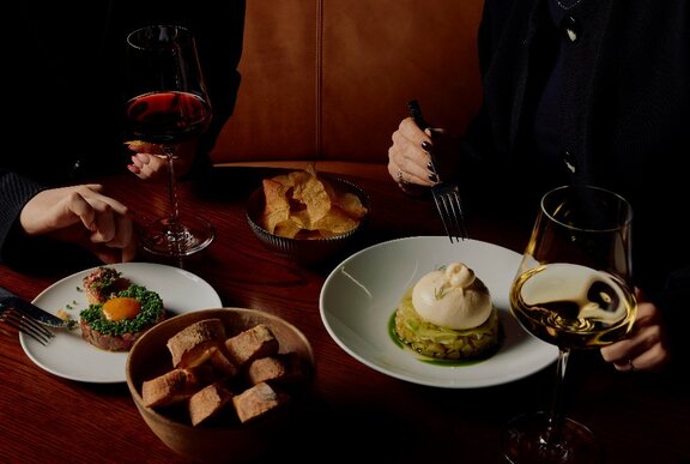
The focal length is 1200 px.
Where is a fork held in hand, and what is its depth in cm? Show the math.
Location: (443, 188)
Endpoints: (412, 100), (460, 239)
Apparent span = sqrt((460 - 412)^2 + (239 - 100)^2) = 147 px
Actual span ≈ 16.2 cm
Distance from the camera = focal length * actual span / apparent span = 1200 * 16.2 / 147 = 132.2 cm
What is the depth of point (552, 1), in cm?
145.1
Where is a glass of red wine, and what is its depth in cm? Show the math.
Location: (168, 121)
Endpoints: (158, 25), (180, 255)
Apparent span = sqrt((180 - 158)^2 + (255 - 25)^2) = 231 px
Actual span ≈ 24.4 cm
Distance from the camera = focal length * actual span / apparent span = 1200 * 24.4 / 231 = 126.8 cm
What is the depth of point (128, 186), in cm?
143.7
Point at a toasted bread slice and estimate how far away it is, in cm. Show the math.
Location: (174, 386)
Endpoints: (141, 398), (211, 372)
Apparent span = sqrt((211 - 141)^2 + (398 - 372)^2) = 75 px
Actual span ≈ 6.2 cm
Distance from the camera = focal length * actual span / apparent span = 1200 * 6.2 / 75 = 99.2 cm
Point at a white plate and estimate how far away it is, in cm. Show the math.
Location: (383, 289)
Endpoints: (324, 284), (556, 349)
Apparent span = sqrt((556 - 324)^2 + (349 - 284)^2) = 241 px
Actual span ≈ 24.3 cm
Distance from the camera = focal length * actual span / apparent span = 1200 * 24.3 / 241 = 121.0 cm
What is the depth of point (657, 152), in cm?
137.7
